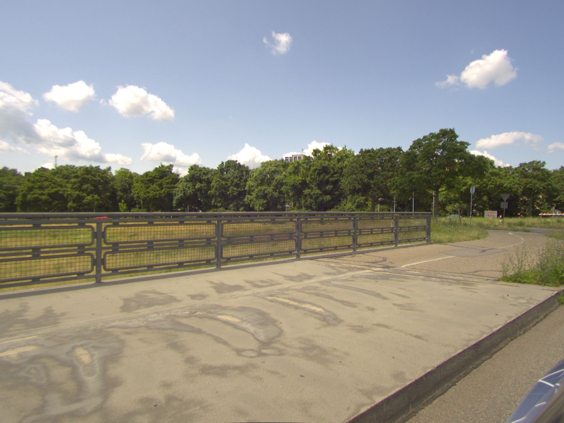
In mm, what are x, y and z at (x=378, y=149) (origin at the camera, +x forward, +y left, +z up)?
(50293, -13733, 8485)

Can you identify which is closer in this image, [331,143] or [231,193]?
[331,143]

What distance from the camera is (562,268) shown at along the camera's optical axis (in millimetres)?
6792

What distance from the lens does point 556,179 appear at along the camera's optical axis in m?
77.6

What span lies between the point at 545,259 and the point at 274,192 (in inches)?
2253

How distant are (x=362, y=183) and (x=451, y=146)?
1439 centimetres

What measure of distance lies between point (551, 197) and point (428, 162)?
59995mm

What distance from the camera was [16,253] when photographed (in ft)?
15.1

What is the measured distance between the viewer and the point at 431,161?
4216cm

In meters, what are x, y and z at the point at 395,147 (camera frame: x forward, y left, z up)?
(50.29, -16.09, 8.70)

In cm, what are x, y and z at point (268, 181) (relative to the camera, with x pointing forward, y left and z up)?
(6463, 262, 533)

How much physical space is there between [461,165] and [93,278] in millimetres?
38656

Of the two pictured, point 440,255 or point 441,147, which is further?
point 441,147

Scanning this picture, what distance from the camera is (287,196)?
196ft

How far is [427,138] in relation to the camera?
39.6m

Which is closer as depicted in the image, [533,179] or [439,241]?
[439,241]

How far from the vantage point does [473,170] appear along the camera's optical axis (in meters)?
37.3

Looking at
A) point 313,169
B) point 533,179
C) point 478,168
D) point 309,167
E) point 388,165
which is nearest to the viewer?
point 478,168

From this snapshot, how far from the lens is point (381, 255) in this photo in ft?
29.3

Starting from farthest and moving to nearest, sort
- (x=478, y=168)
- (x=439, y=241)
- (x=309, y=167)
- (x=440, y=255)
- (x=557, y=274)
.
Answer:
(x=309, y=167) → (x=478, y=168) → (x=439, y=241) → (x=440, y=255) → (x=557, y=274)

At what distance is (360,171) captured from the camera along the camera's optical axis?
158ft

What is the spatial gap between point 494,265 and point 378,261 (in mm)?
2663

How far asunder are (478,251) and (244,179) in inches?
2619
